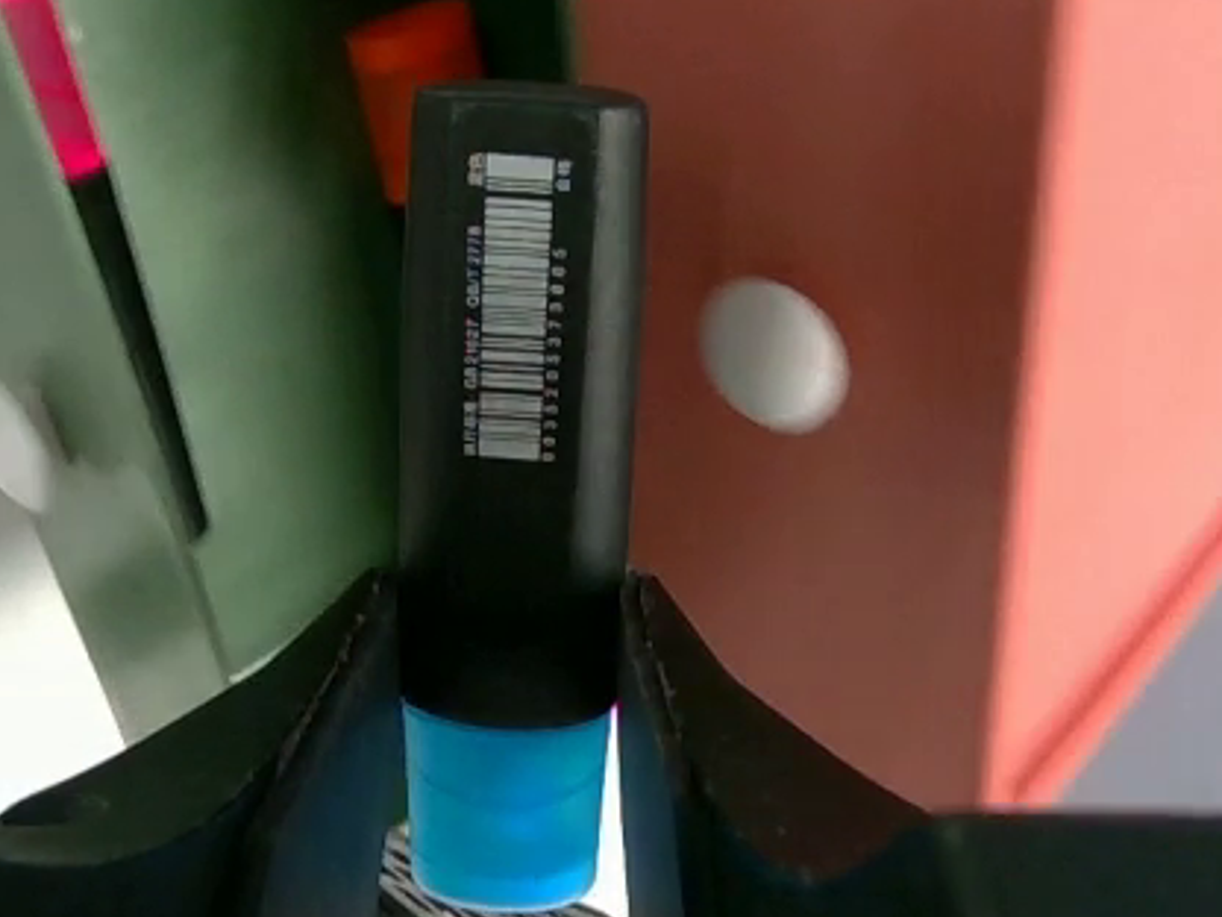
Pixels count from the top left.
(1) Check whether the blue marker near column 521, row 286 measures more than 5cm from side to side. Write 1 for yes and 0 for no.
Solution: 0
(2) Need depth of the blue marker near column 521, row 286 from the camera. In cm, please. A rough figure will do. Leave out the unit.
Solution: 12
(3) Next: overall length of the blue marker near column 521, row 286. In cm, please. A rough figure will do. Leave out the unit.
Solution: 10
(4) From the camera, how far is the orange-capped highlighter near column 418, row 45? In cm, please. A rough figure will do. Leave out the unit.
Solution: 21
